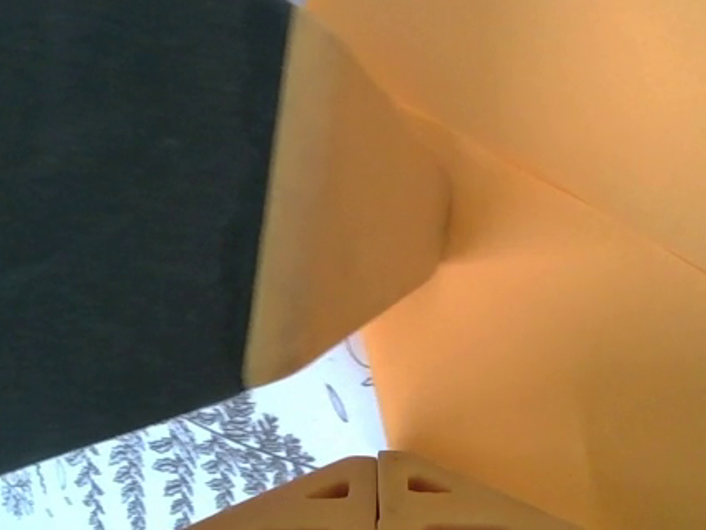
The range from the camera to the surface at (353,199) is 6.8 centimeters.
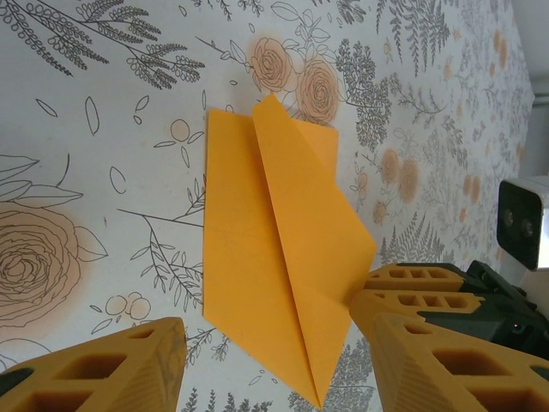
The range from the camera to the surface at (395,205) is 29.4 centimeters.
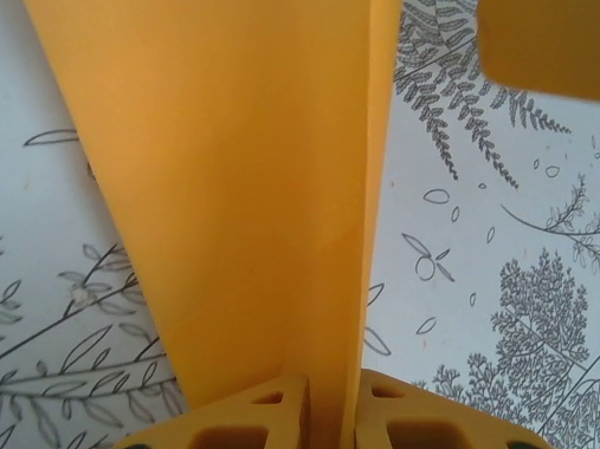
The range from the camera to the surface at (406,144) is 12.6 centimeters.
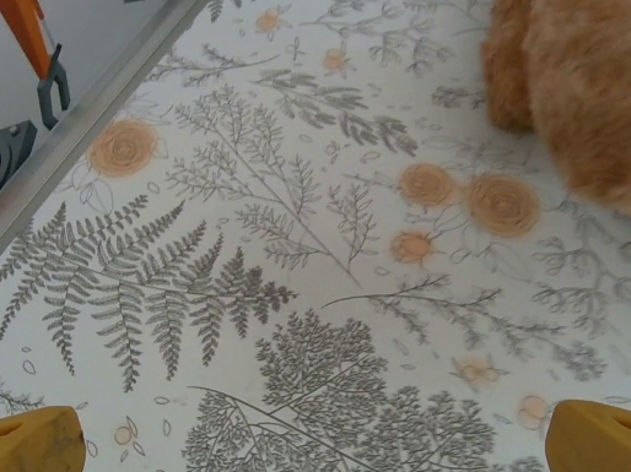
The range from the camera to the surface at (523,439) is 20.8 centimeters.
